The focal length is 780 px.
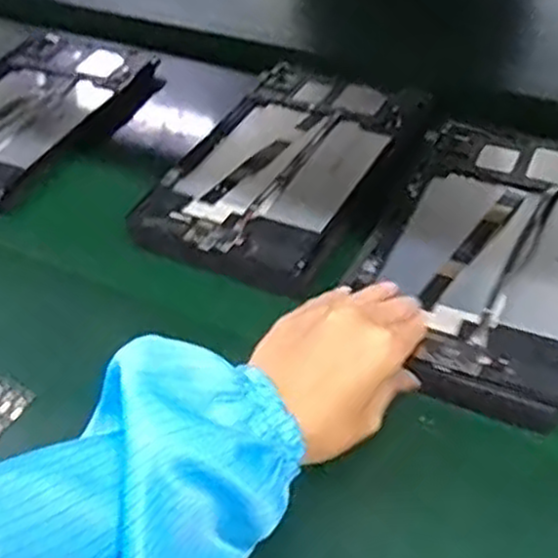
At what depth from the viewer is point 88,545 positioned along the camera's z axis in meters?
0.312

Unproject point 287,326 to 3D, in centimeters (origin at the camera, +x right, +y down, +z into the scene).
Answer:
(0.5, 2.5, 41.4)

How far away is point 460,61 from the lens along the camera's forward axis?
985 millimetres

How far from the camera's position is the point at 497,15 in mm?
948

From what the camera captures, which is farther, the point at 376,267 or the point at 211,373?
the point at 376,267

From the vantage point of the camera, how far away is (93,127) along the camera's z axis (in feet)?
2.308

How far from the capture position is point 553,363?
43.7 centimetres

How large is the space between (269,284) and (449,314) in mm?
123

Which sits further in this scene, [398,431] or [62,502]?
[398,431]

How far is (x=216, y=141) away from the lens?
24.50 inches

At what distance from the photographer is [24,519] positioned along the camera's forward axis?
11.94 inches

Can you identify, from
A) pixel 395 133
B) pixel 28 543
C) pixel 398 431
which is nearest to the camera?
pixel 28 543

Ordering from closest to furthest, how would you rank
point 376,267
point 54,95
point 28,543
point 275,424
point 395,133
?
point 28,543 → point 275,424 → point 376,267 → point 395,133 → point 54,95

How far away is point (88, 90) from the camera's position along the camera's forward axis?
73.1 cm

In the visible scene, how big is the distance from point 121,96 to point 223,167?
0.179m

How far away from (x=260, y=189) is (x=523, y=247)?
19.7cm

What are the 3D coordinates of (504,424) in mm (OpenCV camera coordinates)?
(126, 81, 430)

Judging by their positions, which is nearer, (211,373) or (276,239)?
(211,373)

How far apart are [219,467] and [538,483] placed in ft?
0.588

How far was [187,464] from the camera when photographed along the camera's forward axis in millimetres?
329

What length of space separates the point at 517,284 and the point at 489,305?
26mm

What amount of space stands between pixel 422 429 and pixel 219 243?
19.5 cm

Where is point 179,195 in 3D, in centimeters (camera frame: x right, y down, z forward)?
(-7.3, -6.2, 57.9)
